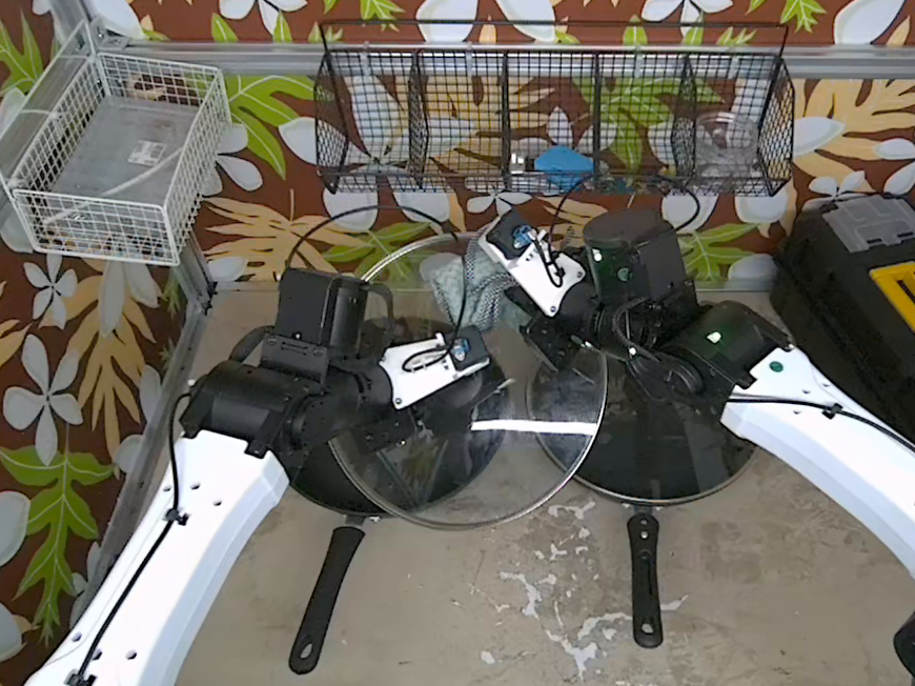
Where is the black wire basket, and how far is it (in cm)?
(655, 108), 98.9 cm
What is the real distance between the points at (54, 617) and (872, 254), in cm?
111.0
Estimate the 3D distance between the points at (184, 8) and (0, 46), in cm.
20.4
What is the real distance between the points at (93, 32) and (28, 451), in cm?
49.2
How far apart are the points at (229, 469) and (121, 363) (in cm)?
67.3
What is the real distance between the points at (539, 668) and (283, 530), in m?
0.36
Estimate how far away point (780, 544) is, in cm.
95.1
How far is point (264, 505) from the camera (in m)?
0.50
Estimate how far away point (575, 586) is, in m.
0.92
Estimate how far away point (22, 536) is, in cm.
83.3
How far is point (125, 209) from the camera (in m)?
0.78
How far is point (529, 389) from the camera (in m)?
1.00
